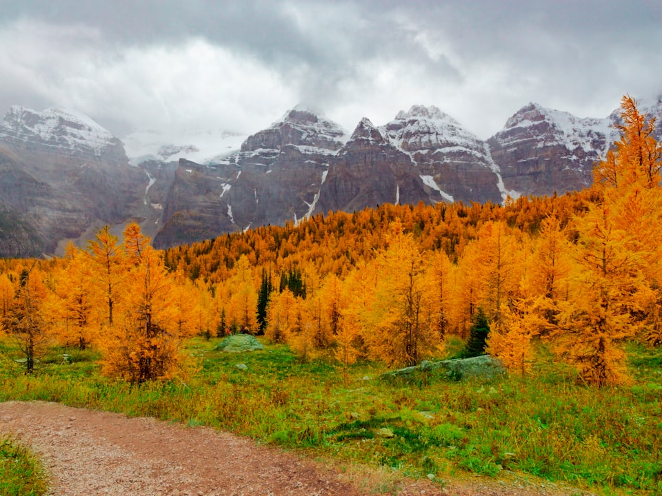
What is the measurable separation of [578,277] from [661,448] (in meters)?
6.19

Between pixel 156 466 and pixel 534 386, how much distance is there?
1301cm

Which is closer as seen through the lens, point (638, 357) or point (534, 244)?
point (638, 357)

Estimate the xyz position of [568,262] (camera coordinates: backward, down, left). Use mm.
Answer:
(-29707, 1190, -19433)

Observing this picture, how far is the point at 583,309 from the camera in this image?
13.1 meters

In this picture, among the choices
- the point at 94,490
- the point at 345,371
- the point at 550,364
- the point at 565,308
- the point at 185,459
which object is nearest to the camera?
the point at 94,490

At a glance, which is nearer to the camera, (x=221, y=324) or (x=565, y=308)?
(x=565, y=308)

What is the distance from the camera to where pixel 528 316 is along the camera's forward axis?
16.9 m

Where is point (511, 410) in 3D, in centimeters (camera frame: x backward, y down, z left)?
(-1079, 489, -538)

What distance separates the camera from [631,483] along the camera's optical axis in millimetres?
6579

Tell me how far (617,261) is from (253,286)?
58380 millimetres

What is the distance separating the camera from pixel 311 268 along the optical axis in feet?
256

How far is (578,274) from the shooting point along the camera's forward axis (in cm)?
1310

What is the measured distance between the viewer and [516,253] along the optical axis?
36.8 m

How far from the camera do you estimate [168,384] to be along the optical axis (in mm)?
14657

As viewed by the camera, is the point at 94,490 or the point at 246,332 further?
the point at 246,332

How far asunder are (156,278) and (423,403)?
12.0 m

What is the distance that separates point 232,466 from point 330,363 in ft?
70.6

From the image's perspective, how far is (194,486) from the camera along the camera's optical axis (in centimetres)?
700

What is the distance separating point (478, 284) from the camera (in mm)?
35014

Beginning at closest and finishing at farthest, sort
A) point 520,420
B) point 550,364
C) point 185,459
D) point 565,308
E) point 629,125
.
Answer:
point 185,459 < point 520,420 < point 565,308 < point 550,364 < point 629,125

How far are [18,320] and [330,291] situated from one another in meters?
25.5

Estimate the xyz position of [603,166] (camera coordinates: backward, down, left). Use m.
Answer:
(-27.08, -6.06, -20.28)
